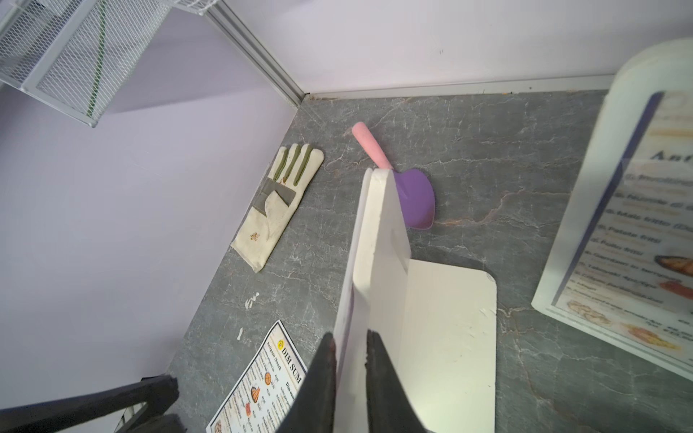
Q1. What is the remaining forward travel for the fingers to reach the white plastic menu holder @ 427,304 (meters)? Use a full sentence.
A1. Looking down the gripper's axis, the fingertips are behind the white plastic menu holder @ 427,304 by 0.147 m.

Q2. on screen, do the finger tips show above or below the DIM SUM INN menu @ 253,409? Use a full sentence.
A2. The finger tips appear above the DIM SUM INN menu @ 253,409 in the picture.

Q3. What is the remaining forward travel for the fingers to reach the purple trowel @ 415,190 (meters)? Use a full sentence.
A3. Looking down the gripper's axis, the fingertips are behind the purple trowel @ 415,190 by 0.249 m.

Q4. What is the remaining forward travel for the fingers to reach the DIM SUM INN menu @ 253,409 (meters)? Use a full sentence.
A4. Looking down the gripper's axis, the fingertips are behind the DIM SUM INN menu @ 253,409 by 0.136 m.

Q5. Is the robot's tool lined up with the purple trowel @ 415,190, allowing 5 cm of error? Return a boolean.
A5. False

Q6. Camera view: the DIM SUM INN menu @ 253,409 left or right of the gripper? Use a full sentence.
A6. Horizontally, the DIM SUM INN menu @ 253,409 is offset from the gripper to the left.

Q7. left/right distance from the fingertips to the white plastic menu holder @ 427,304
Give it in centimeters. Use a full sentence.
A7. The sideways correction needed to align the end effector with the white plastic menu holder @ 427,304 is 9.1 cm right.

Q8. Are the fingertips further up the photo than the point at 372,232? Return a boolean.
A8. False.

